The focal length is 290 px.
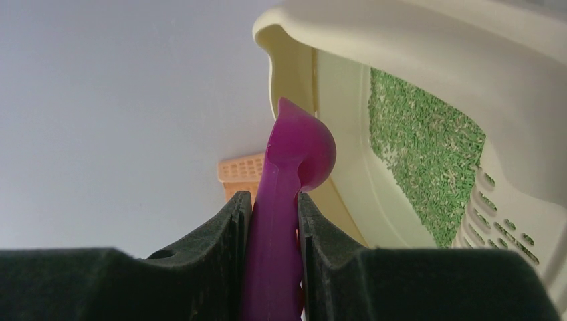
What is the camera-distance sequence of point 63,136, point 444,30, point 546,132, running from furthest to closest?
point 63,136 > point 444,30 > point 546,132

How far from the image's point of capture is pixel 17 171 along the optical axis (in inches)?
25.98

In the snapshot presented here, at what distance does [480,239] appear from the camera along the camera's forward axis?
0.155 meters

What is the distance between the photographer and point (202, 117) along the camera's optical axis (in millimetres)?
682

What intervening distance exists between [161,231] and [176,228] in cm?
4.4

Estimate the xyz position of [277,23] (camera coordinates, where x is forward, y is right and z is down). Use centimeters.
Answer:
(25.5, -0.6, -12.2)

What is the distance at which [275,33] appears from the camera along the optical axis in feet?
1.063

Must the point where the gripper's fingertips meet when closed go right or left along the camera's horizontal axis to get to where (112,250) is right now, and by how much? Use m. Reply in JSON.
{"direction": "left", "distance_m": 0.017}

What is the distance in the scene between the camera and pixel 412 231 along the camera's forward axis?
0.355 m

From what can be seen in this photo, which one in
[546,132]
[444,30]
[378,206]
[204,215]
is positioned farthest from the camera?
[204,215]

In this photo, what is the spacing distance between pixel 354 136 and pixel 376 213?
0.131 m

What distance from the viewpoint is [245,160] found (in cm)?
74.0

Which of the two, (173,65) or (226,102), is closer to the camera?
(173,65)

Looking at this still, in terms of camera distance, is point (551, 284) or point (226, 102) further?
point (226, 102)

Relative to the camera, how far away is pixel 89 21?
0.536 m

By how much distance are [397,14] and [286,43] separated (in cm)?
20.4

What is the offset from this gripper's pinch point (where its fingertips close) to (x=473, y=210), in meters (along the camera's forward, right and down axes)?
(0.010, 0.110, 0.008)

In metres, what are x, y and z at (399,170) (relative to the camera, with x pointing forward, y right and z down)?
(0.387, 0.153, 0.011)

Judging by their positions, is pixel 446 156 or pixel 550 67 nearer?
pixel 550 67

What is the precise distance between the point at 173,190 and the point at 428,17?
74.4cm

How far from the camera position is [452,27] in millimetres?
134

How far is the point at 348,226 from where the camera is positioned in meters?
0.375

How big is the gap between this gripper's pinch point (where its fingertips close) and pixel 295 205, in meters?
0.016

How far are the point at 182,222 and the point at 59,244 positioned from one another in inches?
13.01

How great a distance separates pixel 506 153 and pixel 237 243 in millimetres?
107

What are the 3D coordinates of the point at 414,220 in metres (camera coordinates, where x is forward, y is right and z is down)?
(0.361, 0.162, 0.073)

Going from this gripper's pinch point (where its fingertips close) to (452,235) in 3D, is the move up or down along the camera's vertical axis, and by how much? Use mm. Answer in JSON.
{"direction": "down", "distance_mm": 56}
